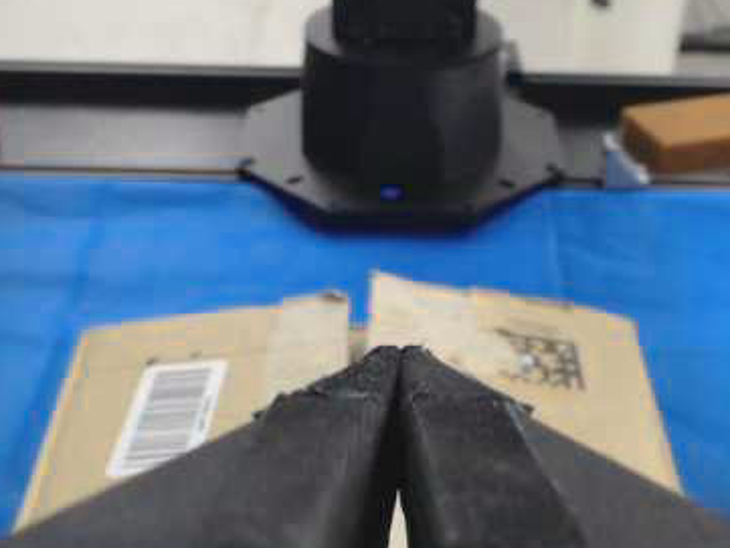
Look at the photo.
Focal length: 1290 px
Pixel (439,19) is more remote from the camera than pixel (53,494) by 15.3 inches.
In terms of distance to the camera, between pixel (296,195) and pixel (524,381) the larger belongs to pixel (296,195).
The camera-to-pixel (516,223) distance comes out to 30.7 inches.
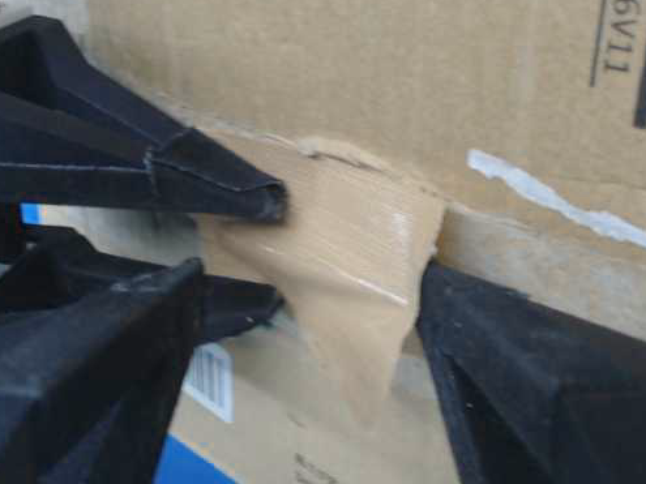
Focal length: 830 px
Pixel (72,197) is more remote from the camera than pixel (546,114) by 0.9 inches.
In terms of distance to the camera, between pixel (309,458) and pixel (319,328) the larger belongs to pixel (309,458).
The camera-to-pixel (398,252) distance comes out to 5.9 inches.
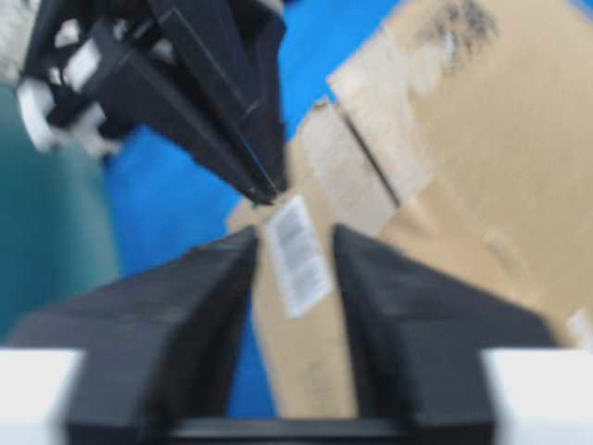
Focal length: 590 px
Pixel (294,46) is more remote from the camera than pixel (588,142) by 13.3 inches.
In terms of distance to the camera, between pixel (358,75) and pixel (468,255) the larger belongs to pixel (358,75).
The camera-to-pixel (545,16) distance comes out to 8.7 inches.
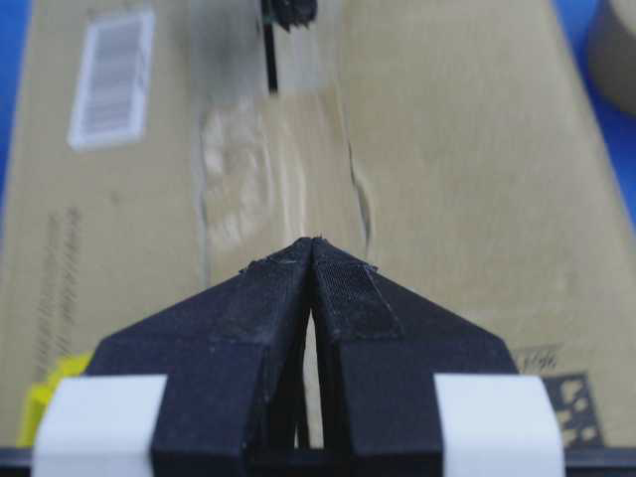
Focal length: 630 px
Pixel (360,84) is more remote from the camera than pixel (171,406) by 6.1 inches.
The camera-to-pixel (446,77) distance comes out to 8.5 inches.
